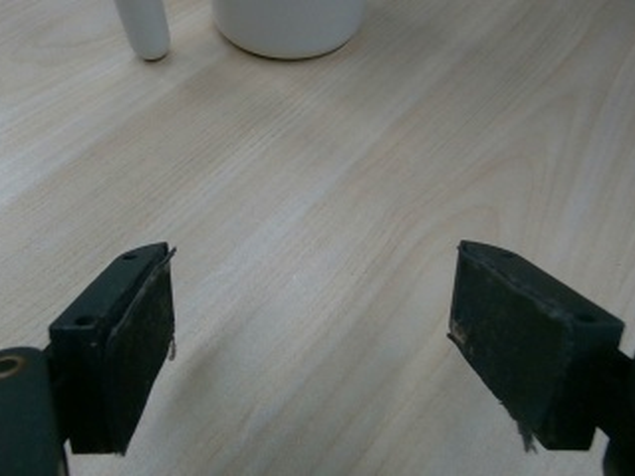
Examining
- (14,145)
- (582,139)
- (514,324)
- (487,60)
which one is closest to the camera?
(514,324)

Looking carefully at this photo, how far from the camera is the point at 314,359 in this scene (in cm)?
12.2

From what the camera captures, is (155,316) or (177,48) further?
(177,48)

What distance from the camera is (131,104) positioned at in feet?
0.554

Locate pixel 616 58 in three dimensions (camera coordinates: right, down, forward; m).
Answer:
(0.134, -0.081, 0.205)

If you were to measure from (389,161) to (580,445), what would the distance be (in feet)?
0.363

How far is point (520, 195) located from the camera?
0.521 feet

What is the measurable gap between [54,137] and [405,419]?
157 mm

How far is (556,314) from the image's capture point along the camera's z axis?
2.70 inches

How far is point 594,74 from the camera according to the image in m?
0.198

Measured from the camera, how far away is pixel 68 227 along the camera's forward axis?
0.137m

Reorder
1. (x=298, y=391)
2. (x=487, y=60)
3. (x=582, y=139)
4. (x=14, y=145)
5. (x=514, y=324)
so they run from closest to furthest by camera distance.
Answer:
(x=514, y=324), (x=298, y=391), (x=14, y=145), (x=582, y=139), (x=487, y=60)

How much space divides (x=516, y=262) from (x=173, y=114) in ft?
0.449

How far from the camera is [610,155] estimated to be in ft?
0.566

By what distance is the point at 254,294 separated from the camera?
0.428 ft

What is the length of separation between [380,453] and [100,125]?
0.150m

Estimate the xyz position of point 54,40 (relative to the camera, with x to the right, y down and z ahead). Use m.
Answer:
(-0.121, -0.091, 0.187)

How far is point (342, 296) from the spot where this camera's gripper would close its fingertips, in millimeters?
23

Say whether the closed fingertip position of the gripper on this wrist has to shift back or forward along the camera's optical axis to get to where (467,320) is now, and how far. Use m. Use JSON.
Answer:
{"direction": "back", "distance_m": 0.021}

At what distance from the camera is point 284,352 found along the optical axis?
122mm

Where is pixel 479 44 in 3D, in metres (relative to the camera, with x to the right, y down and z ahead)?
(0.074, -0.089, 0.204)

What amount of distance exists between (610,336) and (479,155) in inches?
4.45

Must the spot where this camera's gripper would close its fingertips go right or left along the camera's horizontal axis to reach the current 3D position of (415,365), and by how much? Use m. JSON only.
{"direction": "right", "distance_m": 0.028}

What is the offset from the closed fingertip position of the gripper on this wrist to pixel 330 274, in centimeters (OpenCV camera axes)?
(0.4, 0.4, 2.2)

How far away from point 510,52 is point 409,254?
12.3cm

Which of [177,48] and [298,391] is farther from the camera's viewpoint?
[177,48]

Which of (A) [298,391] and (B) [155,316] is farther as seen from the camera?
(A) [298,391]
